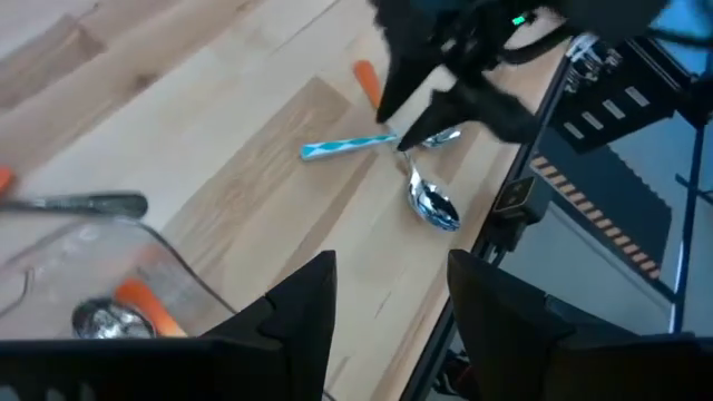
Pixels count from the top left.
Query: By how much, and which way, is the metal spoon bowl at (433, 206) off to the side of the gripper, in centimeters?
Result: right by 6.2
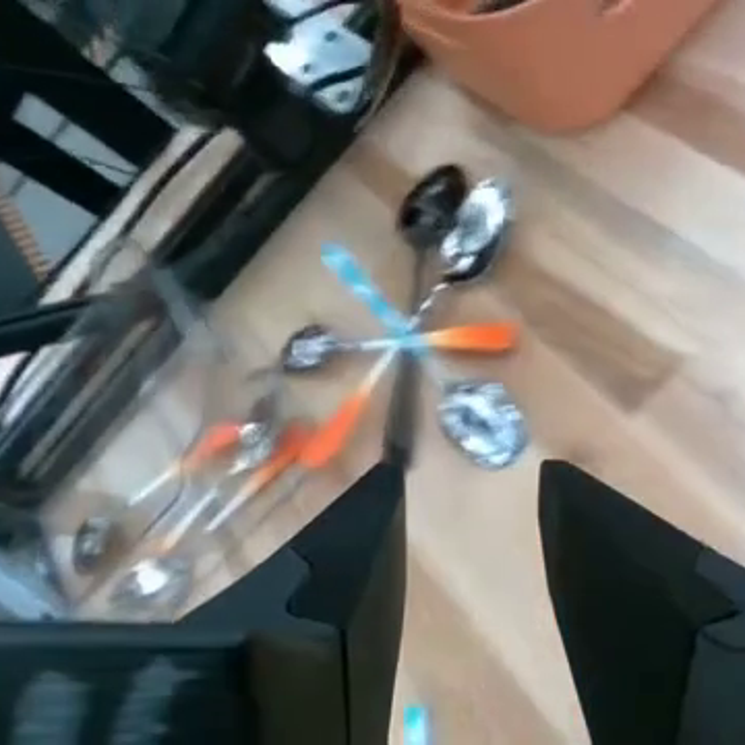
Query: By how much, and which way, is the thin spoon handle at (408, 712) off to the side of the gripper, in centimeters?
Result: left by 1.3
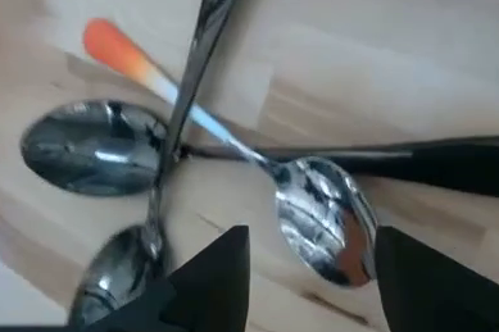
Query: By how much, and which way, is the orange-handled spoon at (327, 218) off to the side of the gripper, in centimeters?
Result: right by 0.7
